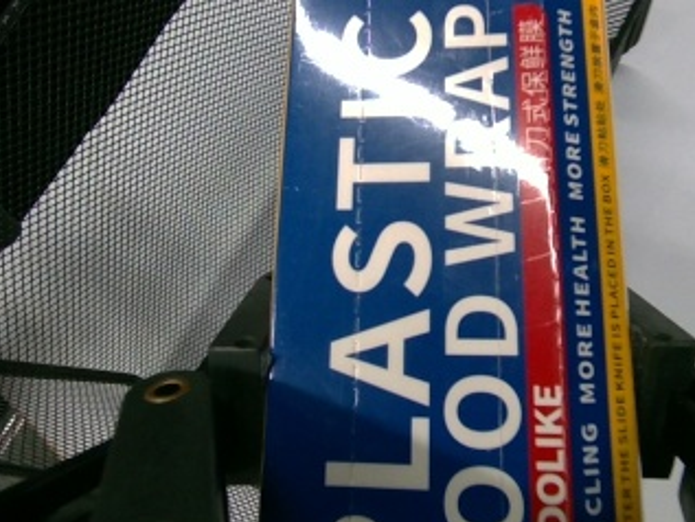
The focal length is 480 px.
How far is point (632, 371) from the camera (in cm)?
7.3
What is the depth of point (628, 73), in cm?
26.4
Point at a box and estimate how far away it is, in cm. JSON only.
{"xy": [452, 406], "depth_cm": 6.9}
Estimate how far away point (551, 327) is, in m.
0.07
